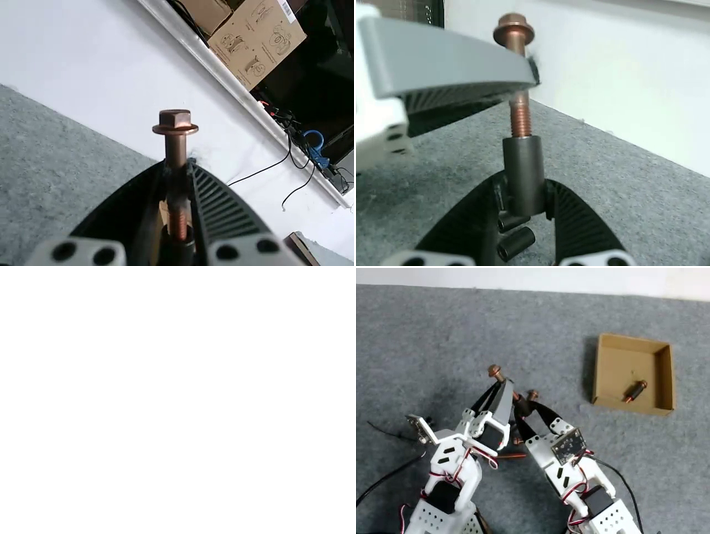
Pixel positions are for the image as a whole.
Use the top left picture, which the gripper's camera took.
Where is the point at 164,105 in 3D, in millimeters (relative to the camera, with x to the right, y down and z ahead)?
(-26, -61, 534)

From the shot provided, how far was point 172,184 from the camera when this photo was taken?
4.76 inches

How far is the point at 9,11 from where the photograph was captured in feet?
1.130

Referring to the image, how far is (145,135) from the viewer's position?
1.842 feet

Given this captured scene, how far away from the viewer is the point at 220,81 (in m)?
0.548

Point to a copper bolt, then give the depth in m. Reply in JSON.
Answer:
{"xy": [175, 139], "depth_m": 0.115}

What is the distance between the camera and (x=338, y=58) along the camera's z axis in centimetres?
89.6

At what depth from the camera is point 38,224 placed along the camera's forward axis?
25.7 centimetres

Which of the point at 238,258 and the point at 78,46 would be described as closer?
the point at 238,258

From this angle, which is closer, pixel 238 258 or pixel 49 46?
pixel 238 258

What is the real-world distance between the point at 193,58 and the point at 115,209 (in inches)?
17.51

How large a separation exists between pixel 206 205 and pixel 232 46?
1.593 ft

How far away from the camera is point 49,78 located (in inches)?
16.44

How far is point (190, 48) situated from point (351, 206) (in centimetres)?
110.6

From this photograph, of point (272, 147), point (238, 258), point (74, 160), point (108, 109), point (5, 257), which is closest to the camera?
point (238, 258)

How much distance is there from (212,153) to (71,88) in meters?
0.394

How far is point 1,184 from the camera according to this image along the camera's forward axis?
26.1 cm

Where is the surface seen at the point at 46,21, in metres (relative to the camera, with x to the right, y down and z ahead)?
(-0.193, -0.166, 0.369)
